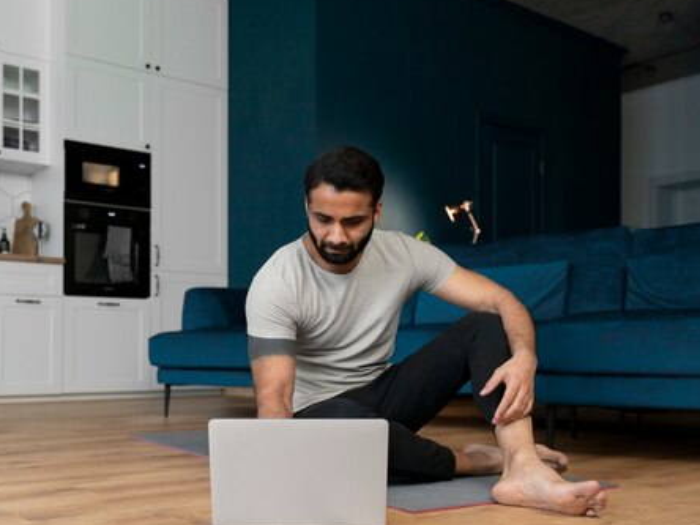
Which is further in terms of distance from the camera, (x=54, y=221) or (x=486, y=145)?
(x=486, y=145)

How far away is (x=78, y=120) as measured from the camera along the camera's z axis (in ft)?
18.7

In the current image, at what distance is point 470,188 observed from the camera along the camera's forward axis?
677 centimetres

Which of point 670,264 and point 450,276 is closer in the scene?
point 450,276

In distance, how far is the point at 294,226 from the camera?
5.81 meters

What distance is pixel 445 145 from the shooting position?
21.5ft

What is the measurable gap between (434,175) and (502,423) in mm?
4676

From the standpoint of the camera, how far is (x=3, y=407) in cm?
485

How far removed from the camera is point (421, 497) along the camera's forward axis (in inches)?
77.6

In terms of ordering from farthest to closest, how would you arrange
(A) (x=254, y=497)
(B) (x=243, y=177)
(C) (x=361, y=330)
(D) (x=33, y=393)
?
(B) (x=243, y=177), (D) (x=33, y=393), (C) (x=361, y=330), (A) (x=254, y=497)

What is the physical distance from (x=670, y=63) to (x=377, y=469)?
8032 millimetres

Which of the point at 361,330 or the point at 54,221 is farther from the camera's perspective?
the point at 54,221

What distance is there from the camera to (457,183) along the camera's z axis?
6643 millimetres

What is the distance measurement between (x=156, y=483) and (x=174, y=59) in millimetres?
4451

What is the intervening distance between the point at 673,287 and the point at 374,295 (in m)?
1.94

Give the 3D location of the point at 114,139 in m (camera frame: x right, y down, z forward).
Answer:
(-1.54, -0.81, 5.84)

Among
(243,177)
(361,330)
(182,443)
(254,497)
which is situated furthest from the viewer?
(243,177)

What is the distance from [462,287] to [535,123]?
544 centimetres

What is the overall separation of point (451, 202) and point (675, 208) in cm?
354

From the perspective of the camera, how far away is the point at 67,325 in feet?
18.0

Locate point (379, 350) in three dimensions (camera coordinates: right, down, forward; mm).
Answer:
(69, 209, 2105)

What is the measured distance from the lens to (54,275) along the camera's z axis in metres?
5.46

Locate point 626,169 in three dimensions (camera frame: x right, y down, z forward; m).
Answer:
(2.83, -0.95, 9.18)
